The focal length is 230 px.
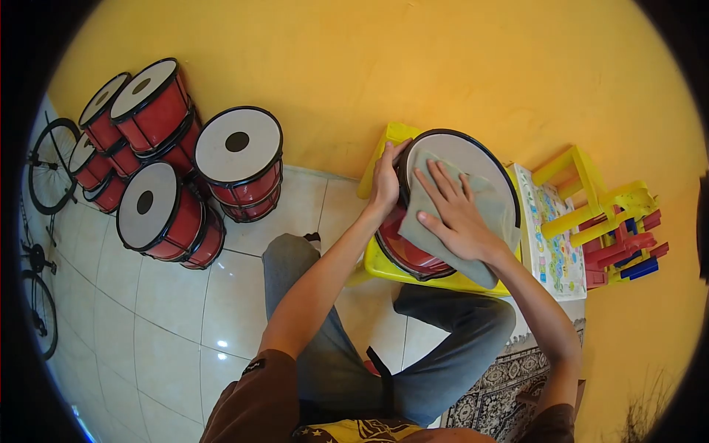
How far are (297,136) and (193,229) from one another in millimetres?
461

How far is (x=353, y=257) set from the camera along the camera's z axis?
332mm

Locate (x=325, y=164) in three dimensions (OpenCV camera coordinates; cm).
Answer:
(-16.9, -25.4, 88.8)

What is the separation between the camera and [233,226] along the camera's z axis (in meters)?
0.778

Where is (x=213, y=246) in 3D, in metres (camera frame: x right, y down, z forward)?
(-0.575, 0.070, 0.709)

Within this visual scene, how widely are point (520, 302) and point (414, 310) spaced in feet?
1.769

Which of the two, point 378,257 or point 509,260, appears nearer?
point 509,260

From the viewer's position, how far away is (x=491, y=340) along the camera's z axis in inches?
15.93

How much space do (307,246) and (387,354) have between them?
0.632 meters

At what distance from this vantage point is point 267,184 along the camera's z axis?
663 millimetres

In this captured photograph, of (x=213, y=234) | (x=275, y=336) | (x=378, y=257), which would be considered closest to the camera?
(x=275, y=336)

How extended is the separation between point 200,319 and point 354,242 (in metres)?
0.849

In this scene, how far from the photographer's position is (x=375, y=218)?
0.335 metres

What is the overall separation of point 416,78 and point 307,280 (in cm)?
55.0

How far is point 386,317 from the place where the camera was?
843mm

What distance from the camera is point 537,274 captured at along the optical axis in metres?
0.551

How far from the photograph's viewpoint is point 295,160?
0.876 m

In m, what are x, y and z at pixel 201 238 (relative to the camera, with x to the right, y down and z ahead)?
(-0.518, 0.033, 0.573)

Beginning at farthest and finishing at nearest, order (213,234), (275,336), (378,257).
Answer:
1. (213,234)
2. (378,257)
3. (275,336)

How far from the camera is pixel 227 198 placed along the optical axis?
0.579 m

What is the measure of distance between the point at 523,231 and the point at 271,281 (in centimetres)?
71.7

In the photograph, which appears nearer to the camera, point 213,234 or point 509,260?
point 509,260
